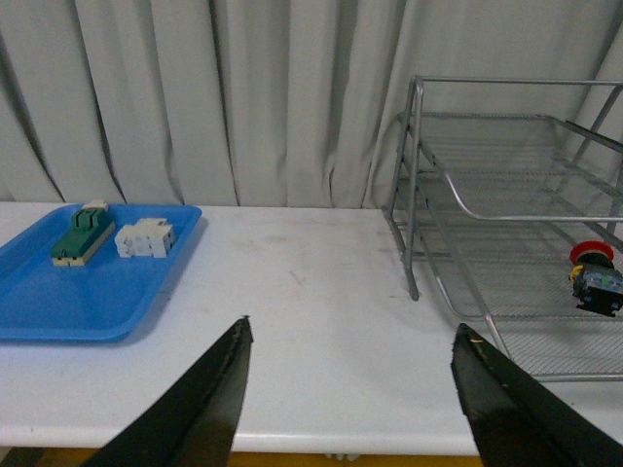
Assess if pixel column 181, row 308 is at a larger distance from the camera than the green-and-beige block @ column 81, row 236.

nope

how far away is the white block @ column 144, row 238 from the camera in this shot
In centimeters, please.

Its depth is about 58.1 centimeters.

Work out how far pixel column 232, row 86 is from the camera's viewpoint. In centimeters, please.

The camera is 61.3 centimeters from pixel column 232, row 86.

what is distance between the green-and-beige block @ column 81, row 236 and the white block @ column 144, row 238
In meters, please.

It's about 0.107 meters.

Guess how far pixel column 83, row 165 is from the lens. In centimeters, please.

It's 69.9 centimeters away.

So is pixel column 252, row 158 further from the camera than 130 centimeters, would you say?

nope

